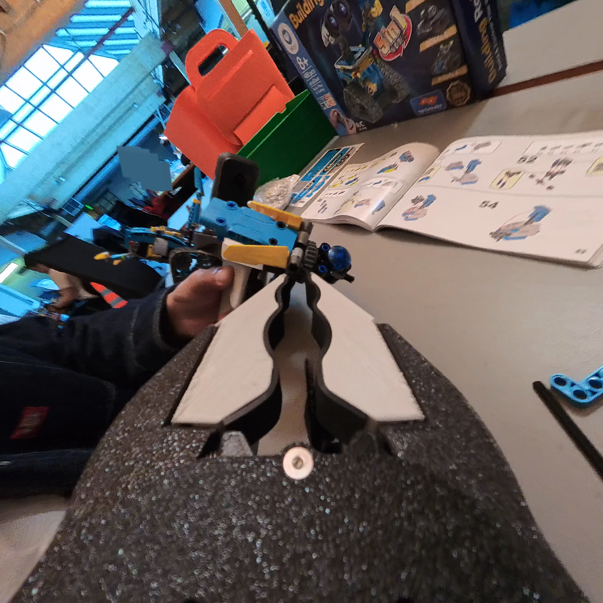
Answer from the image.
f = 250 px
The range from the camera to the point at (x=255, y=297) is 11.0 cm.
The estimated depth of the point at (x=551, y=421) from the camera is 12.3 cm.
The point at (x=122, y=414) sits 6.5 cm from the camera.
